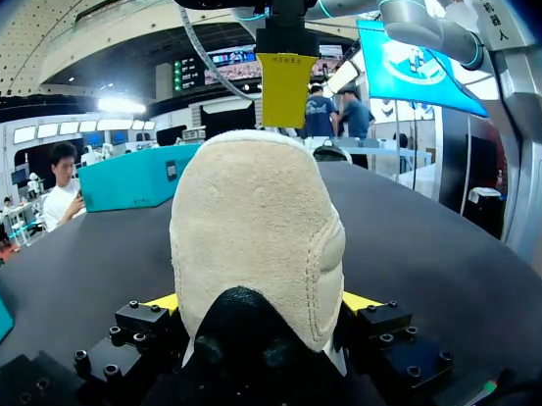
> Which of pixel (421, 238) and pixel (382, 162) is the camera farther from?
Pixel (382, 162).
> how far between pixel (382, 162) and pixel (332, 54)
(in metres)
4.20 m.
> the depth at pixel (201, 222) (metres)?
0.07 m.
